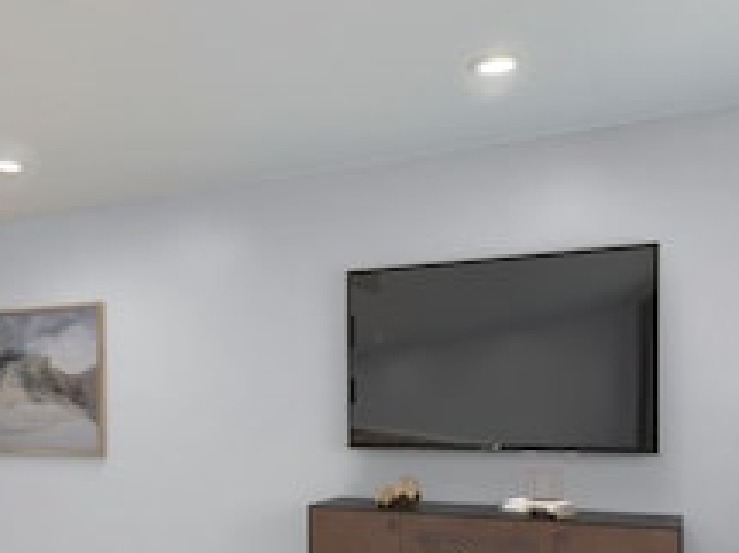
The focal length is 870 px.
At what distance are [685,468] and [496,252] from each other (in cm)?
134

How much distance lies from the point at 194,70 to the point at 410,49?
81cm

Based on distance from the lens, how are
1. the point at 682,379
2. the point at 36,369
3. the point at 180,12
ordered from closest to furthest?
the point at 180,12, the point at 682,379, the point at 36,369

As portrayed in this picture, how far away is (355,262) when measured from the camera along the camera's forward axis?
4805 millimetres

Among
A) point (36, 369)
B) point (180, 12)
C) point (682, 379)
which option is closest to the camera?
point (180, 12)

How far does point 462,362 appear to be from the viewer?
442cm

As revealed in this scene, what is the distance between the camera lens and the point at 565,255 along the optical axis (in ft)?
14.2

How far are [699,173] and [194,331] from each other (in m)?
2.74

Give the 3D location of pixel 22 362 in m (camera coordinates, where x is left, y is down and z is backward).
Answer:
(2.36, 0.58, -5.55)

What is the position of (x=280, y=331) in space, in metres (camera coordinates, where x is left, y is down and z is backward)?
(0.53, 0.33, -4.91)

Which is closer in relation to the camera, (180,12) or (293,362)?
(180,12)

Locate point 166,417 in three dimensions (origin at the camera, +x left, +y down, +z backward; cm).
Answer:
(125, 87, -511)

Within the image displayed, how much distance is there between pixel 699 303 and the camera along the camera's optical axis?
13.8ft

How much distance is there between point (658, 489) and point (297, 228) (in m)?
2.29

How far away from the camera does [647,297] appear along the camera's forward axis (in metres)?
4.18

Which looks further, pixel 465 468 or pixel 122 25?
pixel 465 468

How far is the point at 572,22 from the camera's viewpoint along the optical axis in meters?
3.21

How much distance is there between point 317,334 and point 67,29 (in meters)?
2.31

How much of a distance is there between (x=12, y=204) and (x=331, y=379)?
7.75 feet

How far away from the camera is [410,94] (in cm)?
382

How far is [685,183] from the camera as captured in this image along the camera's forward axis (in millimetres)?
4286

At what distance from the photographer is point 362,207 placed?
4838 mm
